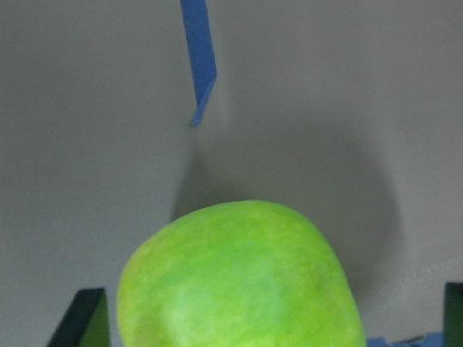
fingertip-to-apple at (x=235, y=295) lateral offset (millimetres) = 11 left
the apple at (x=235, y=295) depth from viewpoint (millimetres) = 173
